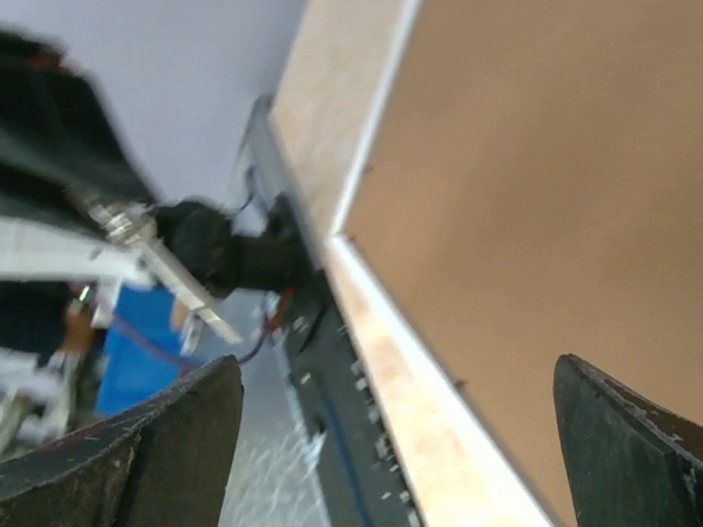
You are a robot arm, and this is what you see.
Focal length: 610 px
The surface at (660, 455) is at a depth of 83 millimetres.
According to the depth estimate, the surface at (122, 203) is 244 millimetres from the camera.
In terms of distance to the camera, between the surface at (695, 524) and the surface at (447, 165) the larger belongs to the surface at (447, 165).
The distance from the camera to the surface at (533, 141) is 333 millimetres.
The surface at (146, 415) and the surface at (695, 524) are 85 millimetres apart.
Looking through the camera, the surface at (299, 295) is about 642 millimetres away.
